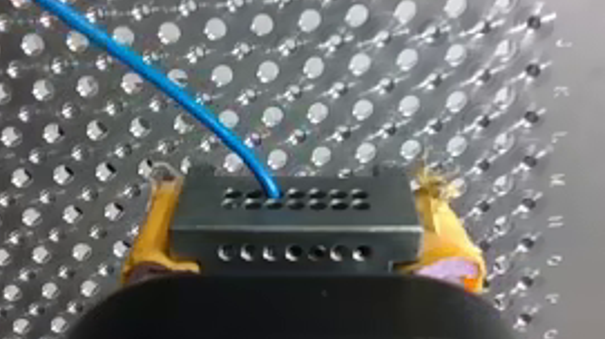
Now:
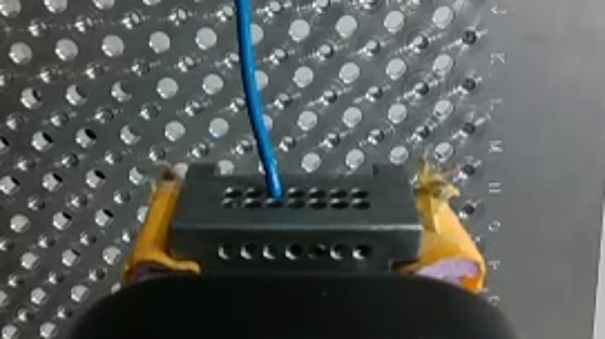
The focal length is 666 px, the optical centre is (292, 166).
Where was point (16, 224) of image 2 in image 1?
[28, 217]
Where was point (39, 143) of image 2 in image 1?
[50, 136]
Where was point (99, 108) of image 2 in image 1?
[110, 100]
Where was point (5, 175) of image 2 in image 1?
[18, 167]
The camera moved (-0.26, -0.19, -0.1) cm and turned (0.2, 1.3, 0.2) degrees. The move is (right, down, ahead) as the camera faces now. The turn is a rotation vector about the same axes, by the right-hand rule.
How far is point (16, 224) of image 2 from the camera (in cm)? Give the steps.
Match in image 1: (28, 217)
Lens distortion: small
With the camera's turn undone = (28, 217) rotated by (-0.2, -1.3, -0.2) degrees = (10, 221)
Shift in x = 10 - 16 = -6 px, too small to triangulate
Depth: about 32.3 cm
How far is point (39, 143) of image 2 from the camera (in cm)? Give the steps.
Match in image 1: (50, 136)
Lens distortion: small
With the camera's turn undone = (50, 136) rotated by (-0.2, -1.3, -0.2) degrees = (33, 139)
Shift in x = 33 - 39 = -6 px, too small to triangulate
Depth: about 30.8 cm
